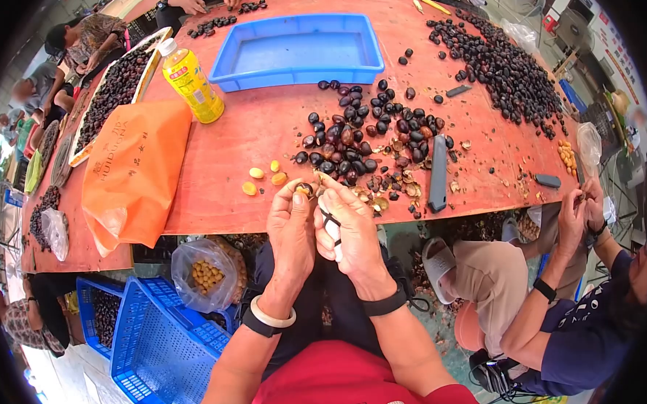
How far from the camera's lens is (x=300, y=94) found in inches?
16.84

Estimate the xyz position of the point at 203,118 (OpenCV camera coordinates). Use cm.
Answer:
(-24.5, -17.2, 38.9)

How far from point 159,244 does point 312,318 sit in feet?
2.05

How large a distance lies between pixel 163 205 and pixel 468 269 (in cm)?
61.9

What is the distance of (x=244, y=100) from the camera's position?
1.402ft

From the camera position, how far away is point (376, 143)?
397 mm

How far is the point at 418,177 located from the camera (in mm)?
379

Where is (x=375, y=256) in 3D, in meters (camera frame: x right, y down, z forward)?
(0.061, 0.064, 0.255)

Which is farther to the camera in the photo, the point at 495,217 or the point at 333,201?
the point at 495,217

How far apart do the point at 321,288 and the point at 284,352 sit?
0.14 metres

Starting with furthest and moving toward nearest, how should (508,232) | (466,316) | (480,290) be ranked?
(508,232) → (466,316) → (480,290)

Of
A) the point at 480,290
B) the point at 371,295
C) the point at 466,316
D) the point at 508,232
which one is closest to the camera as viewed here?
the point at 371,295

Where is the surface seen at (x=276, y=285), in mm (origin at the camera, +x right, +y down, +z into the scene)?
(-60, 108, 271)

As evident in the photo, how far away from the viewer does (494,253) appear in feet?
1.04

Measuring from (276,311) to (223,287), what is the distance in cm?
30.2

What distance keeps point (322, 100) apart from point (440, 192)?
28.9 cm

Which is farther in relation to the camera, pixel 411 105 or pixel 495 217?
pixel 495 217

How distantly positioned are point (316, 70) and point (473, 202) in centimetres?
39.9

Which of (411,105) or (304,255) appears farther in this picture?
(411,105)

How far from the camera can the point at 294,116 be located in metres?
0.41

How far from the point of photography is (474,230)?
70.2 cm

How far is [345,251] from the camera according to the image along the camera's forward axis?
26.8cm

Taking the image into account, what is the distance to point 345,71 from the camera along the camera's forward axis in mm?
396
